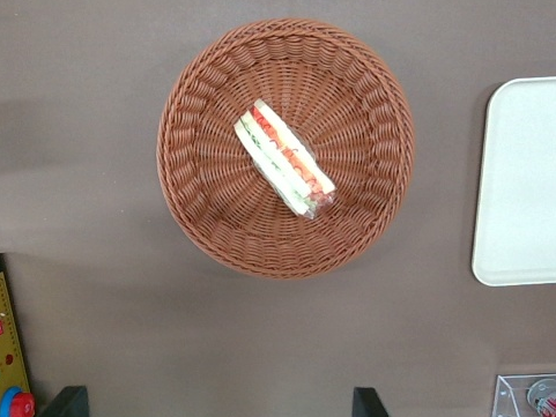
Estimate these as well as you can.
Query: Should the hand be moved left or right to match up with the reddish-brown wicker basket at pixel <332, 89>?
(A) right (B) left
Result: (A) right
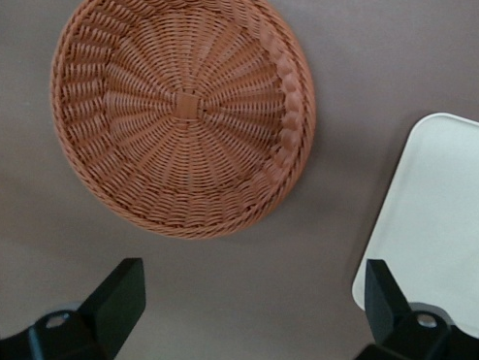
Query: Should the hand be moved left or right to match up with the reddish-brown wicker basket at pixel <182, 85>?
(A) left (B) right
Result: (A) left
